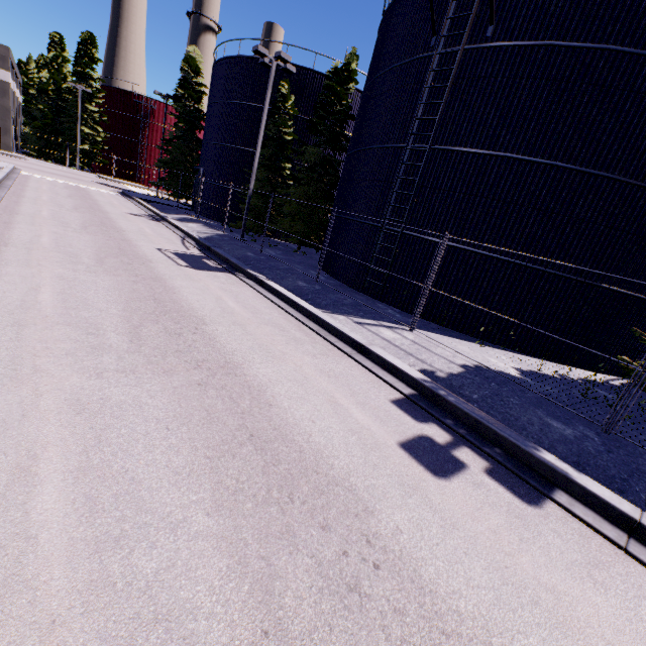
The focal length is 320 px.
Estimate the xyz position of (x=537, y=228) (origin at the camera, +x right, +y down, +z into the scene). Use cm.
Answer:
(705, -310, 1062)

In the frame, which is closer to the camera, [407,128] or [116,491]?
[116,491]

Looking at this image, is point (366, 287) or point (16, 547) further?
point (366, 287)

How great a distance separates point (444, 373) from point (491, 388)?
3.49 feet

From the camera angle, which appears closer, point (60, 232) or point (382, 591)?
point (382, 591)

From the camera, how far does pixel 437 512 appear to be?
3.67m

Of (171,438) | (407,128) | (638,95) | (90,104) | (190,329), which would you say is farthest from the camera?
(90,104)

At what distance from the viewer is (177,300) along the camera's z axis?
25.7ft

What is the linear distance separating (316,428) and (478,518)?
2.20 m

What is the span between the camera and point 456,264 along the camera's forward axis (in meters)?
11.8

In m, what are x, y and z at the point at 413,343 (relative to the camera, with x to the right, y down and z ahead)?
(2.64, 0.60, 9.43)

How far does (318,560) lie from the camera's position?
280cm

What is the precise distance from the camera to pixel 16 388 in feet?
12.3

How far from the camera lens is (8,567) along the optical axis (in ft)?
7.20

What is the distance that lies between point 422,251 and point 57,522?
1222 centimetres

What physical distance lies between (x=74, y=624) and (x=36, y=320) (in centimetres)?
489

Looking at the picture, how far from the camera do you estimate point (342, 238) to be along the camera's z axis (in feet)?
51.7

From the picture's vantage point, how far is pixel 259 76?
939 inches

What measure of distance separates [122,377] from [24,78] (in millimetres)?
88852

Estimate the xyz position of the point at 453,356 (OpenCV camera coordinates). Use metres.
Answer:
(3.66, 0.95, 9.04)

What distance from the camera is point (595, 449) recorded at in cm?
600

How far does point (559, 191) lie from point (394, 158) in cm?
595

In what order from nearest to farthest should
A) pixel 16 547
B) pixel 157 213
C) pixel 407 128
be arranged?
pixel 16 547 → pixel 407 128 → pixel 157 213
